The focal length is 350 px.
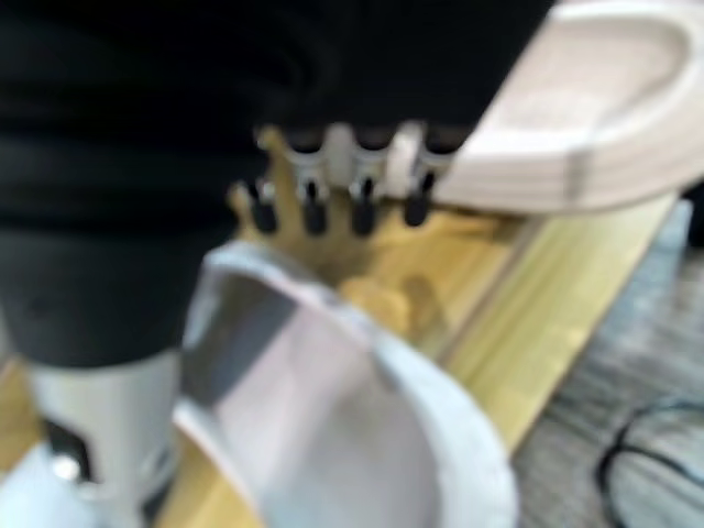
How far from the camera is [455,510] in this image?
10.3cm

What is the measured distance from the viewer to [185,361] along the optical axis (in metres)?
0.19

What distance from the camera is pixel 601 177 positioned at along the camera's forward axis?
112 mm

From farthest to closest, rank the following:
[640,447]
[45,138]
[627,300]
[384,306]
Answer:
[627,300], [640,447], [384,306], [45,138]

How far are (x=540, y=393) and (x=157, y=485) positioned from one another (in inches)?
11.00

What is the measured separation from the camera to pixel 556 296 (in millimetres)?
308

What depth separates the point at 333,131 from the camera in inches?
7.06

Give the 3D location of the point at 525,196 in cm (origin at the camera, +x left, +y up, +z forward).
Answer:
(-6.8, 3.1, 12.6)

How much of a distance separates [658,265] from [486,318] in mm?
206

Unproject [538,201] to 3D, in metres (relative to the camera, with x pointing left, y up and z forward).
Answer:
(-0.072, 0.028, 0.125)

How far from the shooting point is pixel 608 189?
11.3cm

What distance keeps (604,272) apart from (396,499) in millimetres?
273

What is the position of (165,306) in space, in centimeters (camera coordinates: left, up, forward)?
(3.5, -0.5, 7.1)

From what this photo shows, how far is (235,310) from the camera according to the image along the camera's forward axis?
18.7 centimetres

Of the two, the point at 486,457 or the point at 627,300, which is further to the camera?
the point at 627,300

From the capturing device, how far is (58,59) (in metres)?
0.04

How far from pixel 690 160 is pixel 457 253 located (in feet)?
0.26

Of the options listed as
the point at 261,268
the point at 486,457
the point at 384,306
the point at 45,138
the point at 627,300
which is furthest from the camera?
the point at 627,300

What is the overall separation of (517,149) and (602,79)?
0.11m

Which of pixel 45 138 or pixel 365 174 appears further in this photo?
pixel 365 174

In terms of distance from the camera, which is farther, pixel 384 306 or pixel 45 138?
pixel 384 306

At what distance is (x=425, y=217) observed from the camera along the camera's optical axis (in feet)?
0.45

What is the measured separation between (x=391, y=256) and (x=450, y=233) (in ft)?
0.11
